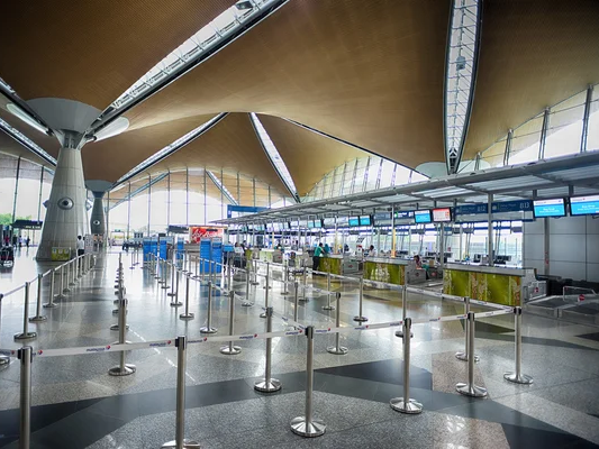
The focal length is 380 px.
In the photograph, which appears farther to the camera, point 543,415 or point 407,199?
point 407,199

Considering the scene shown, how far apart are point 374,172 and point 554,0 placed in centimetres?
2268

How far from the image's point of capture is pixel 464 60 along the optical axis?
24146 mm

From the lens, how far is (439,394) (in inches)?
180

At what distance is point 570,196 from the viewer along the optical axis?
12.2m

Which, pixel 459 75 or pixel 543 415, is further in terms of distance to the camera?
pixel 459 75

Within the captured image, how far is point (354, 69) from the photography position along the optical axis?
2315 centimetres

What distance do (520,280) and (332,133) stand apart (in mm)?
25049

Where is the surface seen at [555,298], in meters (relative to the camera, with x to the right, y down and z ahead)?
(7.28, 2.10, 11.24)

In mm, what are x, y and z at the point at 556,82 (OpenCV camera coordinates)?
(15576, -8619, 23941)

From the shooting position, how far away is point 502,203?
53.4 ft

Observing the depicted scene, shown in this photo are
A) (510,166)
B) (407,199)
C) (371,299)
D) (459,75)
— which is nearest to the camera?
(510,166)

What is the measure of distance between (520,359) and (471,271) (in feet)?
22.4

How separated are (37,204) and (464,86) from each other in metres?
44.1

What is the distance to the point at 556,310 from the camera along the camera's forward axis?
31.4 ft

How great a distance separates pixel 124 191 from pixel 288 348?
5310 centimetres

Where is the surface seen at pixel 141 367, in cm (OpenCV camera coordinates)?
(-213, 192, 508)

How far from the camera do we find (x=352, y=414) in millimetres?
3968

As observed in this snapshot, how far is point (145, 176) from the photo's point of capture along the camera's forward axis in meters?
51.9

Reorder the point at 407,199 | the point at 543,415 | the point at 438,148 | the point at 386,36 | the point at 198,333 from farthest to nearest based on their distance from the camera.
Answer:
the point at 438,148, the point at 386,36, the point at 407,199, the point at 198,333, the point at 543,415

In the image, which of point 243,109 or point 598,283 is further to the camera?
point 243,109

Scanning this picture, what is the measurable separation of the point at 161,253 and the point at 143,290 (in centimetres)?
1500

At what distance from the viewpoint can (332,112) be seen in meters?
29.1
